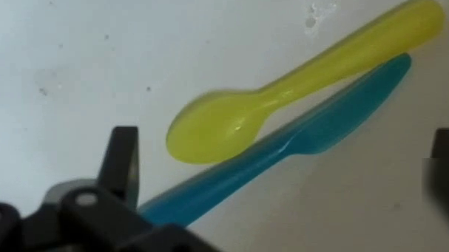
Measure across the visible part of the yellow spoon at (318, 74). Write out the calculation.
Real span ≈ 16.0 cm
Edge pixels: (168, 150), (443, 13)
Apparent span = √((443 - 168)² + (150 - 13)²) = 307 px
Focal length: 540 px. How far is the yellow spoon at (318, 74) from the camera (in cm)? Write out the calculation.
Distance = focal length · real span / apparent span = 540 · 16.0 / 307 = 28.1 cm
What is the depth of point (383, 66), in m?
0.288
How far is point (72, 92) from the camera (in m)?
0.269
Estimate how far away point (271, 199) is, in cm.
30.6
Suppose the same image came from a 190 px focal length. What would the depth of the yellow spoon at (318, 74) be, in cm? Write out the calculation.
Distance = focal length · real span / apparent span = 190 · 16.0 / 307 = 9.9 cm
